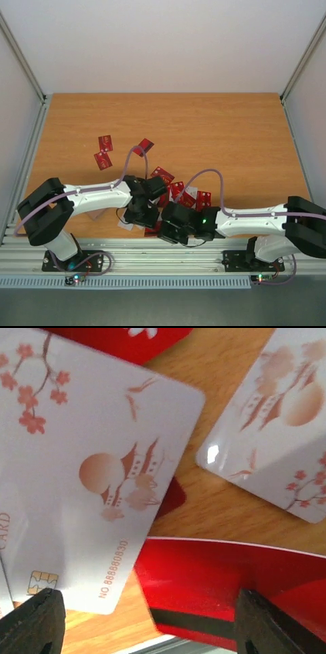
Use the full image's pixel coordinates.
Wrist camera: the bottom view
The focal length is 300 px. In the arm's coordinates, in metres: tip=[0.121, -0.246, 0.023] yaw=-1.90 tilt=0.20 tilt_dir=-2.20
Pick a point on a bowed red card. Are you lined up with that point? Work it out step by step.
Bowed red card: pixel (274, 578)
Where the gripper would land: (141, 571)
Offset right in the image ≈ 0.040 m
Offset up in the image ≈ 0.007 m (measured parallel to the ground, though from here the point appears below the landing spot)
Image right, in the arm's axes = (cos(yaw), sin(yaw)) = (cos(-1.90), sin(-1.90)) = (-0.323, -0.946)
Image up, in the arm's axes = (-sin(yaw), cos(yaw)) = (0.946, -0.323)
Move = offset right × image right + offset up × image up = 0.040 × (-0.323, -0.946) + 0.007 × (0.946, -0.323) = (-0.006, -0.040) m
New position = tip + move = (0.121, -0.246) + (-0.006, -0.040) = (0.115, -0.286) m
Length of the move = √((-0.006)² + (-0.040)²) = 0.040 m
Lined up (within 0.02 m)? 0.040 ≥ 0.02, so no
